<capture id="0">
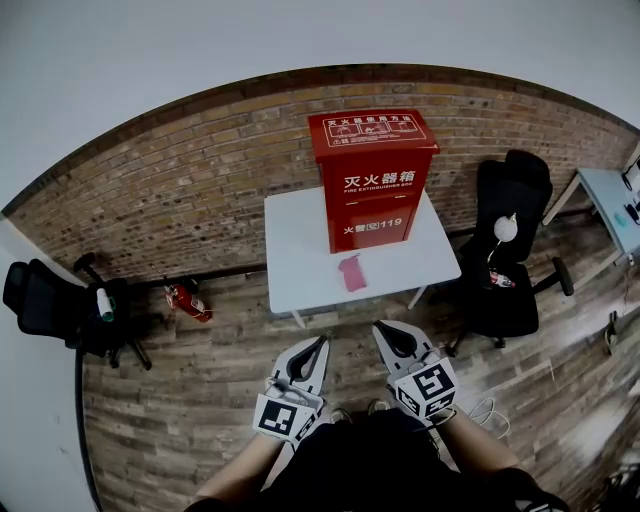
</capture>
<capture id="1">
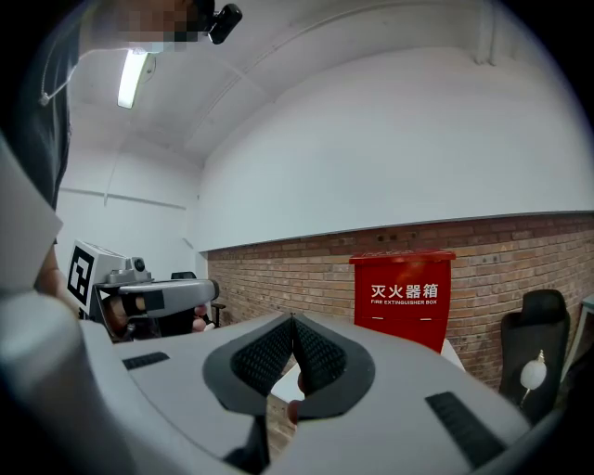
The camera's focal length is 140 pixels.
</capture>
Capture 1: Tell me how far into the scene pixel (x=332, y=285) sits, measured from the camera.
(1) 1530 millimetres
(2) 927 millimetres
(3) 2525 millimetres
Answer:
2
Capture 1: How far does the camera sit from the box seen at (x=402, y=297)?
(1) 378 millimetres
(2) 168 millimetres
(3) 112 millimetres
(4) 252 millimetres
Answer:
1
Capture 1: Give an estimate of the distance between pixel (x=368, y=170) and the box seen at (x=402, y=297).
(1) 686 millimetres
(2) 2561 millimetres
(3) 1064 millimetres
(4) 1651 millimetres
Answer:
1
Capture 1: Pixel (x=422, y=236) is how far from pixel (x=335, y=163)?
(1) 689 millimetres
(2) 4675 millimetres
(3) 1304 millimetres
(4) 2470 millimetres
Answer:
1
